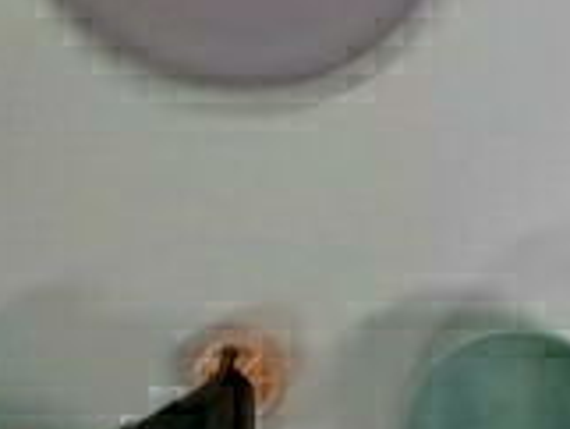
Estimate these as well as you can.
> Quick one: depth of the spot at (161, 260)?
0.612 m
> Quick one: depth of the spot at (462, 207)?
0.619 m
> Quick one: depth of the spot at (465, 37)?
0.607 m
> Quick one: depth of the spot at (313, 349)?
0.620 m
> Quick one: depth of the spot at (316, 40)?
0.593 m
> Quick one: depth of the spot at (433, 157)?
0.615 m
